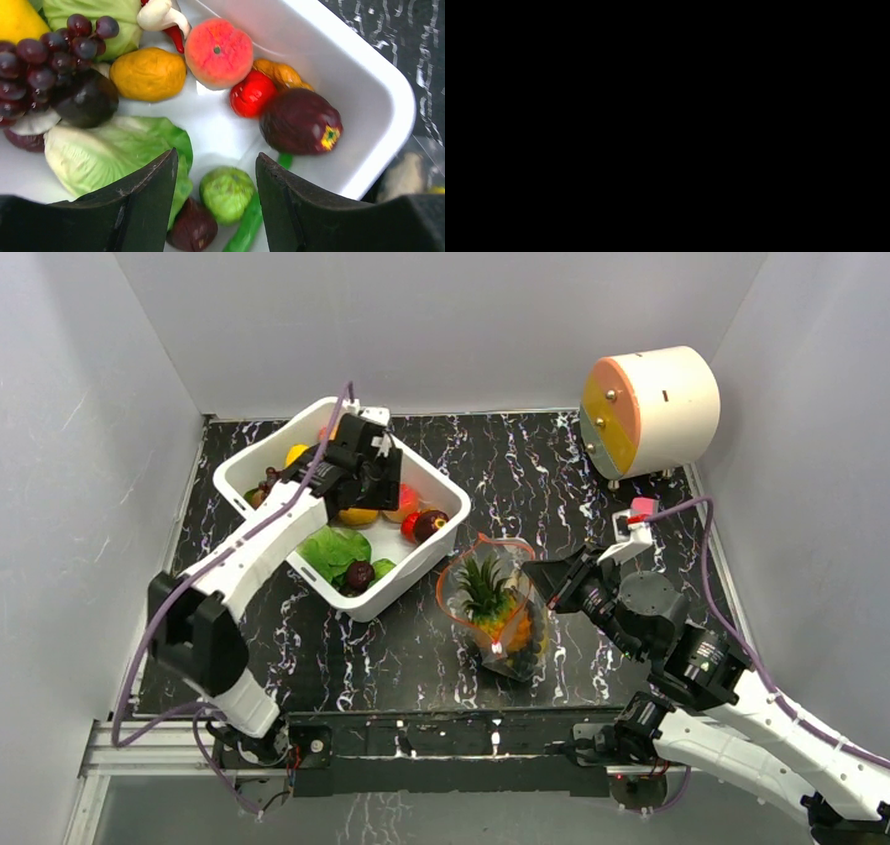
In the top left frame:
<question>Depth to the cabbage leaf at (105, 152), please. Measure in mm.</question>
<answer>~236 mm.</answer>
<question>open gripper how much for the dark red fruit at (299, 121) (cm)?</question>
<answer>~7.9 cm.</answer>
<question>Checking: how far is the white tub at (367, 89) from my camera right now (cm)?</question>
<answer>~19.0 cm.</answer>
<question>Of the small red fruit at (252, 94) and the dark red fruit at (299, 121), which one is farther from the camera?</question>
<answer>The small red fruit.</answer>
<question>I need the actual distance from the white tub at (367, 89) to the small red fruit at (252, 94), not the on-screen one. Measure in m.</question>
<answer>~0.112 m.</answer>
